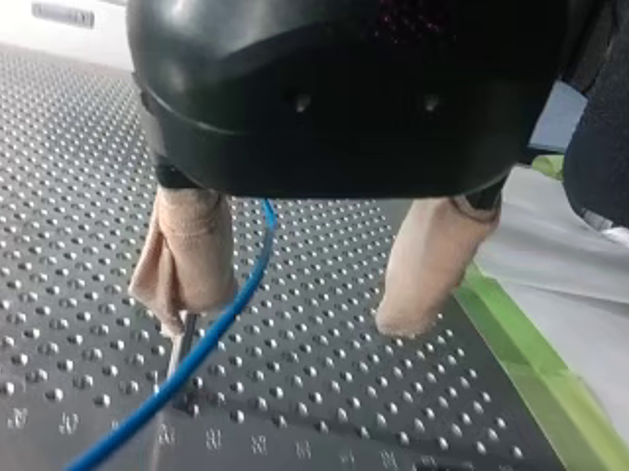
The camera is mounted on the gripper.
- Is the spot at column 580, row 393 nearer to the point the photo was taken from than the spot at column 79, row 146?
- Yes.
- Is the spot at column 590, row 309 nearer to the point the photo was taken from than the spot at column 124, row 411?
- No.
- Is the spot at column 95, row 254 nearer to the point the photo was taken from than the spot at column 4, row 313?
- No.
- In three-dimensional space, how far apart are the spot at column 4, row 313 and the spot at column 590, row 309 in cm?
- About 43 centimeters.
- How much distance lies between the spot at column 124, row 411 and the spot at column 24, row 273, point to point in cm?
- About 12 centimeters.
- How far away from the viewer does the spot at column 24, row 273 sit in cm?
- About 32 centimeters.
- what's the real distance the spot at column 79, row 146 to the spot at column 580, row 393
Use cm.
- About 43 centimeters.
